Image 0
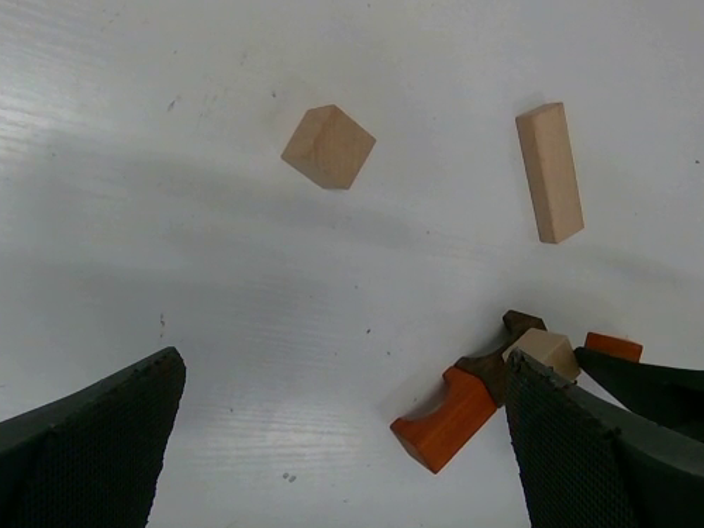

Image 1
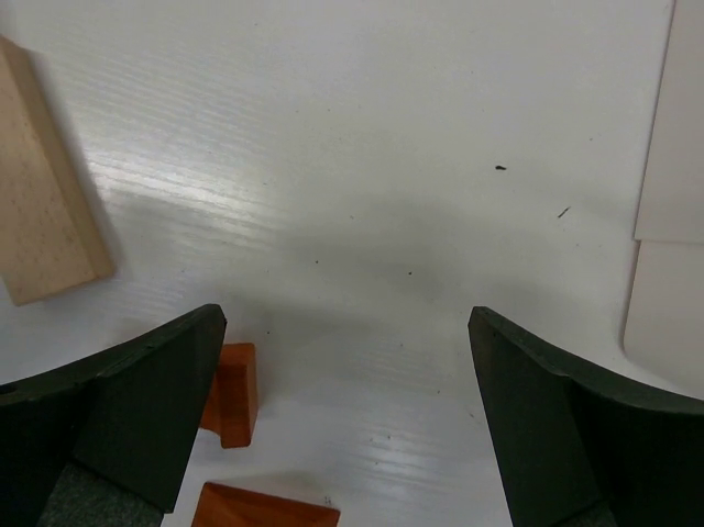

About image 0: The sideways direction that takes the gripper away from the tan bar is left.
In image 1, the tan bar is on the left.
